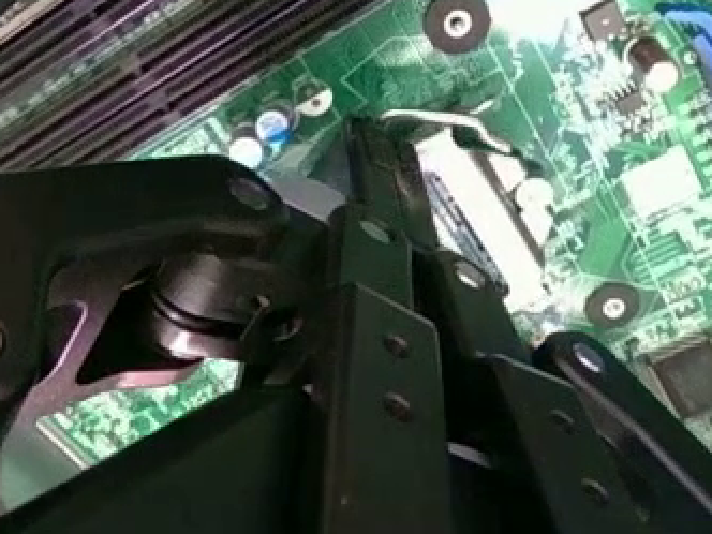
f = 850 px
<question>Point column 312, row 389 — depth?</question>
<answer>roughly 89 millimeters</answer>
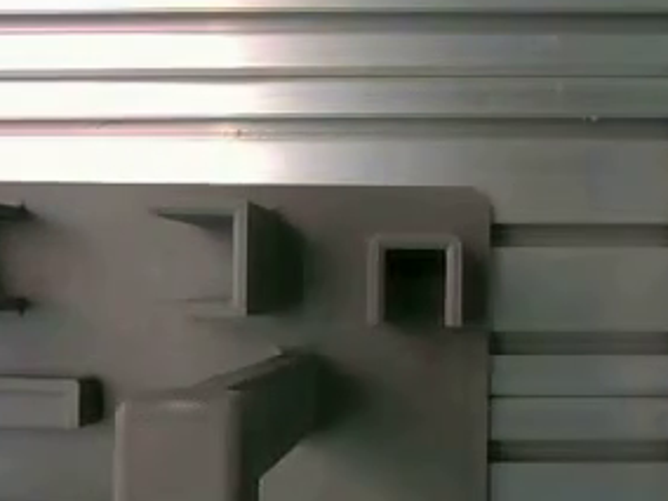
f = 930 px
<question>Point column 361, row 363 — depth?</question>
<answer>roughly 339 millimeters</answer>
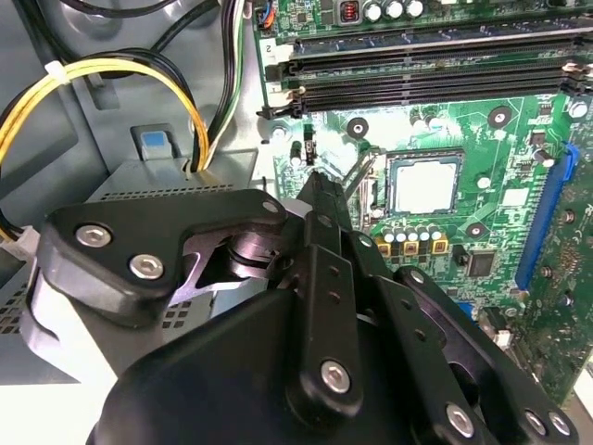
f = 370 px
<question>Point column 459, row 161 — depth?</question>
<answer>roughly 208 millimeters</answer>
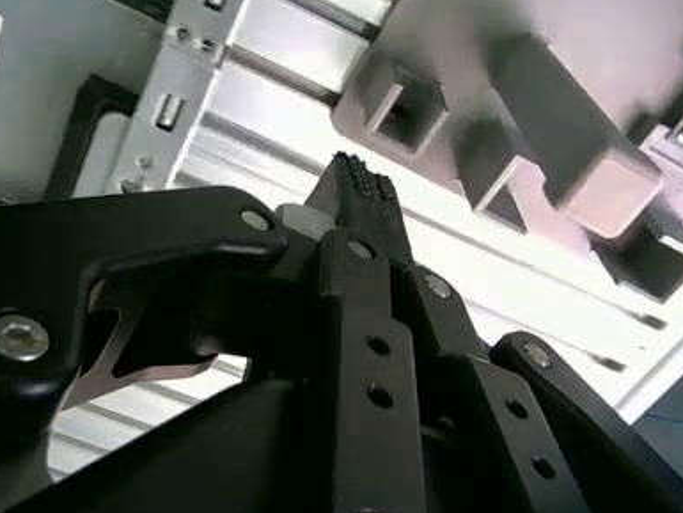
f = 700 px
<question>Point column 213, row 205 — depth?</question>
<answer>roughly 113 millimeters</answer>
